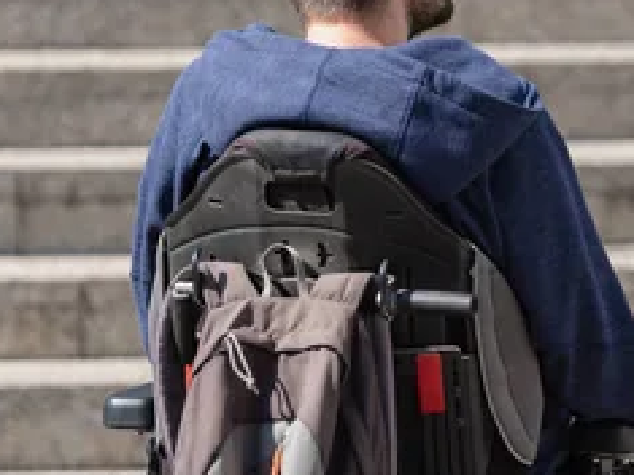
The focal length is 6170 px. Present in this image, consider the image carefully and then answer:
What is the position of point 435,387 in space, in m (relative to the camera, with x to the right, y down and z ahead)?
(0.14, 0.18, 7.49)

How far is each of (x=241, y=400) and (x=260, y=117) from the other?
1.74 feet

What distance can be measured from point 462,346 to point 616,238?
559cm

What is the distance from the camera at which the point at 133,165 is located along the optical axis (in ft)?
42.9

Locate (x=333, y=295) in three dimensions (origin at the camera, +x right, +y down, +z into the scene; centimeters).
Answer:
(2, 7, 730)

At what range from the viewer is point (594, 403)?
307 inches

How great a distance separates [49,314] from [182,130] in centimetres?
462

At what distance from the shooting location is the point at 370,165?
744 cm

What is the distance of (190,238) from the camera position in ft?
25.3

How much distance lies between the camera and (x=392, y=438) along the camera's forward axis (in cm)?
728

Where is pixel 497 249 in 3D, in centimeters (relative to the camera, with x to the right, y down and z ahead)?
(22, 2, 768)

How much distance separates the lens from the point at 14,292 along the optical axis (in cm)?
1253

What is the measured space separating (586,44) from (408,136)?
661 cm

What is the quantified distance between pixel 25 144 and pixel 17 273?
2.79 feet

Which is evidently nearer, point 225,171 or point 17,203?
point 225,171

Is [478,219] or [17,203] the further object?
[17,203]

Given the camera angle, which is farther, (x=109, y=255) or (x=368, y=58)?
(x=109, y=255)

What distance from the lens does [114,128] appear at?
1345cm

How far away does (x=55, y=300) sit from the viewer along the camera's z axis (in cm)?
1254

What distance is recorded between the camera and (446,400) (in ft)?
24.6

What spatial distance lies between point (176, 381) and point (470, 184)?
44 centimetres
